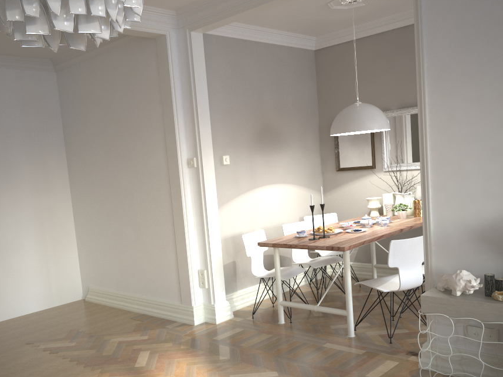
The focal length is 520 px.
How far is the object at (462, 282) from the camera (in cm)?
299.1
